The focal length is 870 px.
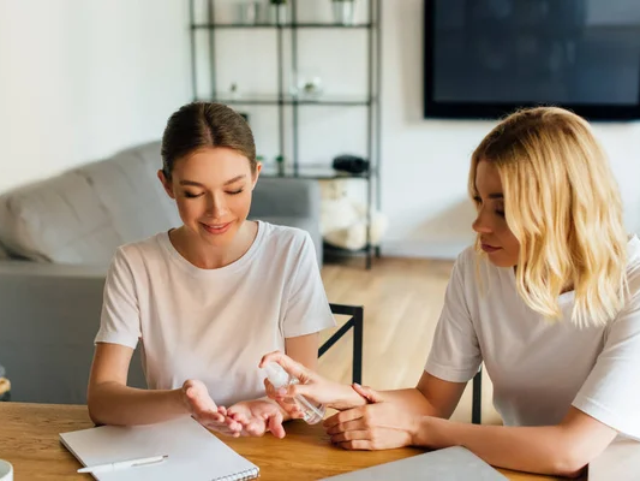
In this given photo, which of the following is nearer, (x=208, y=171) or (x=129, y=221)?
(x=208, y=171)

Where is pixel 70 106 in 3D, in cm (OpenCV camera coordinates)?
(-101, -54, 353)

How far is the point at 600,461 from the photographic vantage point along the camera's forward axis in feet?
3.99

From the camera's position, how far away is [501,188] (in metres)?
1.32

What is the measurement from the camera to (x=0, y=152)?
9.90 feet

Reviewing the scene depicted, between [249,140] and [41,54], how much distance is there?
2044mm

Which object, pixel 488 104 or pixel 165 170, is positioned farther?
pixel 488 104

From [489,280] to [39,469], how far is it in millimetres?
762

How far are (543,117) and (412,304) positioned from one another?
117 inches

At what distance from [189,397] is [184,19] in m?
4.03

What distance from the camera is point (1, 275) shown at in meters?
2.70

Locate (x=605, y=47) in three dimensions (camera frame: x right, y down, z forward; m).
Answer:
(1.55, -1.05, 4.72)

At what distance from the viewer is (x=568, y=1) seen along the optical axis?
4692 millimetres

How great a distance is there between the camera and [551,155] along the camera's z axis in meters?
1.29

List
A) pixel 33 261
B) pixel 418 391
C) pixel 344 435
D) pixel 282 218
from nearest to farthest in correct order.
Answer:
1. pixel 344 435
2. pixel 418 391
3. pixel 33 261
4. pixel 282 218

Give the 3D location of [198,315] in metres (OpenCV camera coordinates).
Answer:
(-0.22, 0.14, 1.58)

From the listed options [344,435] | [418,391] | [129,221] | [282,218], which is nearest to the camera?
[344,435]

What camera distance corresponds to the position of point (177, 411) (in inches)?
52.1

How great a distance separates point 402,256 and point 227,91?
1441mm

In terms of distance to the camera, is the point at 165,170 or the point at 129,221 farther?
the point at 129,221

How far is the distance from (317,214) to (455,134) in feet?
3.78

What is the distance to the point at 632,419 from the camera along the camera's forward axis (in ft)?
4.11

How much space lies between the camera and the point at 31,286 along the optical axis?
2.67m
